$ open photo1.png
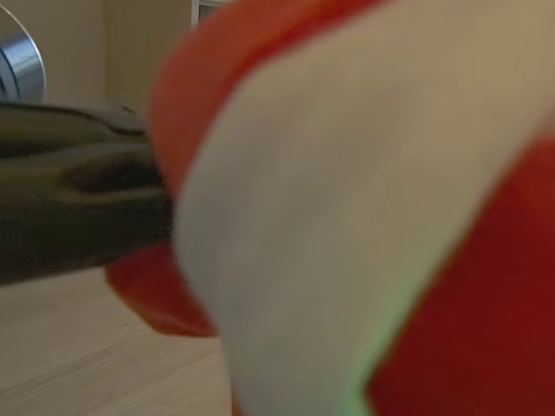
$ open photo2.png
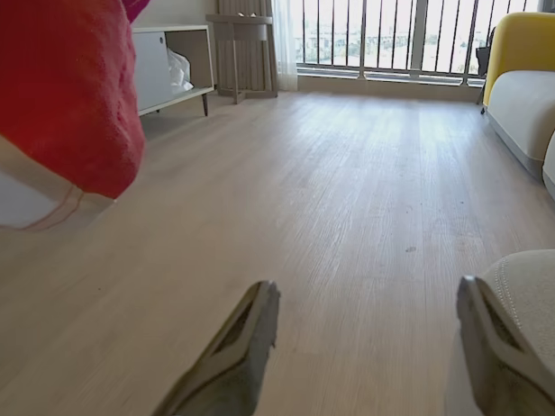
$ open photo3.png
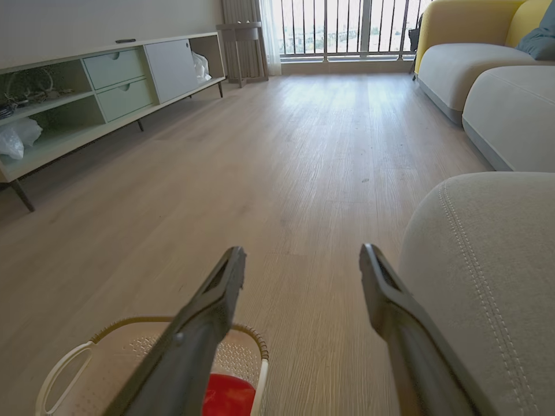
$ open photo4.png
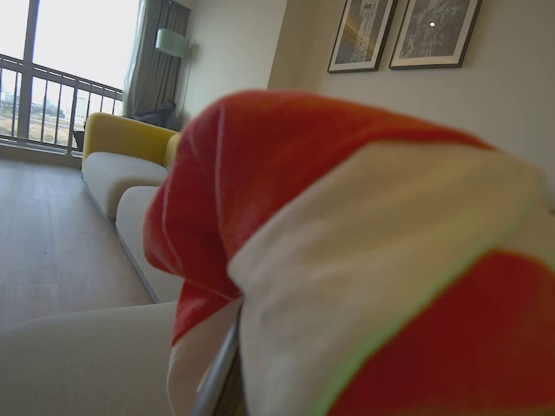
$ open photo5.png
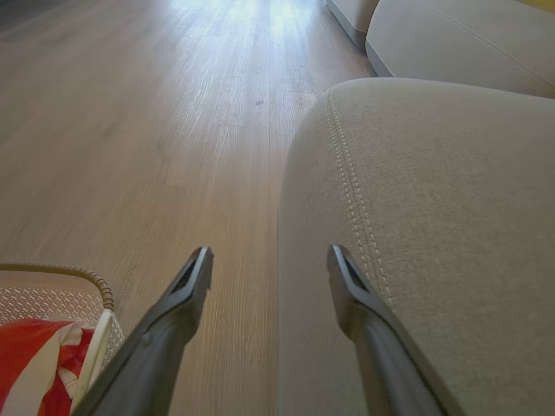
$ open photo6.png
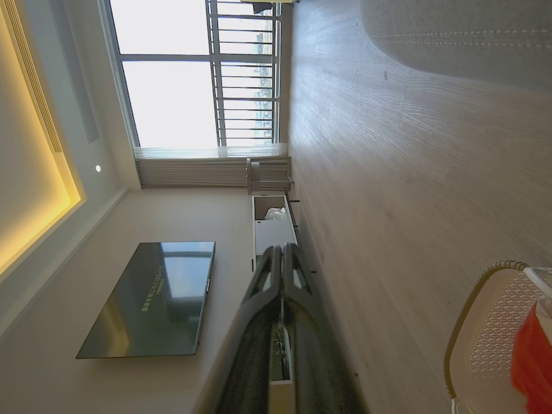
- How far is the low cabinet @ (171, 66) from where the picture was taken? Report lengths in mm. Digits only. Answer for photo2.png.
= 2190
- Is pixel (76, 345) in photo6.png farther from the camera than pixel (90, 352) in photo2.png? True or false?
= true
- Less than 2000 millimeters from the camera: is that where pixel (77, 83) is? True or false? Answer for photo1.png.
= true
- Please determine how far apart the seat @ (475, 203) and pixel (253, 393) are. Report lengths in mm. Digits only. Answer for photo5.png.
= 383
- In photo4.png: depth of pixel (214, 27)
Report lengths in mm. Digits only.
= 2625
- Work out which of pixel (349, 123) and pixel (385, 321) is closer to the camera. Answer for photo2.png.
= pixel (385, 321)
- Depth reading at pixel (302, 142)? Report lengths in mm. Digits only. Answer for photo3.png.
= 1467
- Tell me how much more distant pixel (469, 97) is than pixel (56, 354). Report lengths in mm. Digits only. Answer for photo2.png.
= 2171
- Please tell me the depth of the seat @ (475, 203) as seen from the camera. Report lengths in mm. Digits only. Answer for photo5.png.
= 197
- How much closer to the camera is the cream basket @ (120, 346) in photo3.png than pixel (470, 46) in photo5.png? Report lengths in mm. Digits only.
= 205
